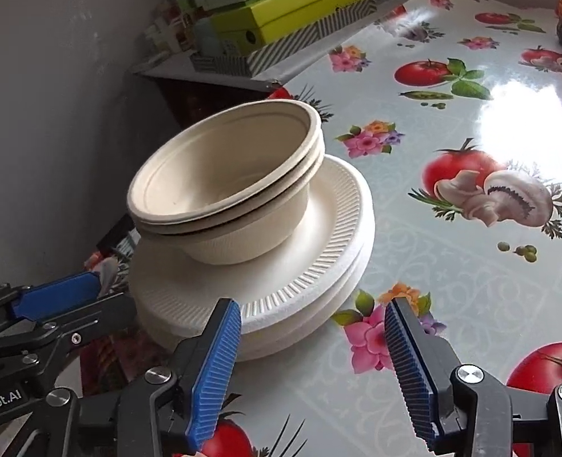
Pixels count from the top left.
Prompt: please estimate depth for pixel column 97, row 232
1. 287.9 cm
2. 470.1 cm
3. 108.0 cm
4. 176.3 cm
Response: 3.

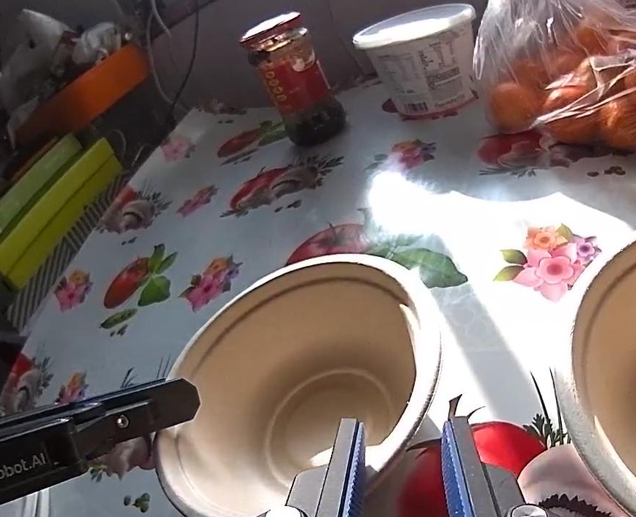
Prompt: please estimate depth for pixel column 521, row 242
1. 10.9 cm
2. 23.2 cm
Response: 2.

